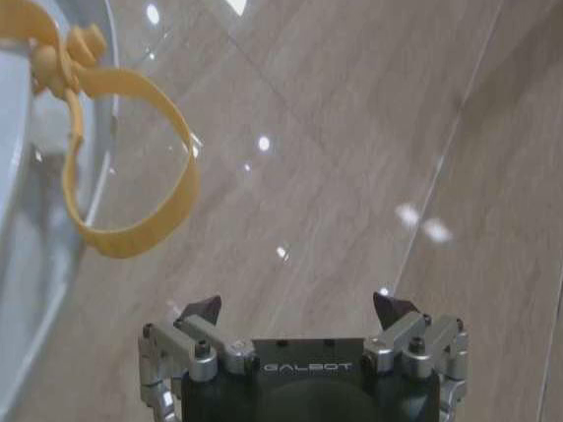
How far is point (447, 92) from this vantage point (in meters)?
0.68

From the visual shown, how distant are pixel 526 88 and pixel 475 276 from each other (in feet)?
1.02

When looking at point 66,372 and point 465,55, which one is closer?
point 66,372

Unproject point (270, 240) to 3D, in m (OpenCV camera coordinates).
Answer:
(-0.016, 0.032, 0.464)

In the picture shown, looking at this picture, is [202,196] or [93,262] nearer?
[93,262]

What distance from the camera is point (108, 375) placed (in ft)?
1.20

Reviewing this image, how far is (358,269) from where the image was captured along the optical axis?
50.9 cm

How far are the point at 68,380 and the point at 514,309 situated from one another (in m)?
0.49

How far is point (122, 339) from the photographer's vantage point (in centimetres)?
37.8

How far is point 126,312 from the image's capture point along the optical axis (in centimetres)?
38.3

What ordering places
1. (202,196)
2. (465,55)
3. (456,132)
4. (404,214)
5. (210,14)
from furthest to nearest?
(465,55)
(456,132)
(404,214)
(210,14)
(202,196)

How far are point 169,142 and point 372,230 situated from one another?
1.090ft

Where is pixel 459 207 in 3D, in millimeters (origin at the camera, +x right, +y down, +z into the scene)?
(288, -5, 513)

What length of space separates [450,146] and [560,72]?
18.5 cm

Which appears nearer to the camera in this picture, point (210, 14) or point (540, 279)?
point (540, 279)

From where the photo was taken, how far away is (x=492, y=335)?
344 millimetres

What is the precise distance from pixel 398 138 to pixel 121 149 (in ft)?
1.53

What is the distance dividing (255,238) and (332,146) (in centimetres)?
18.4

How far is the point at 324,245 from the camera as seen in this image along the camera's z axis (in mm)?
494

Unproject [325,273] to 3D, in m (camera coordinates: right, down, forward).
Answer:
(0.066, 0.071, 0.486)

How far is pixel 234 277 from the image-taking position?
17.17 inches

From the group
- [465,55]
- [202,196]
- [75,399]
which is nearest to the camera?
[75,399]

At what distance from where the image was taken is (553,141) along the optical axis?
0.42 m
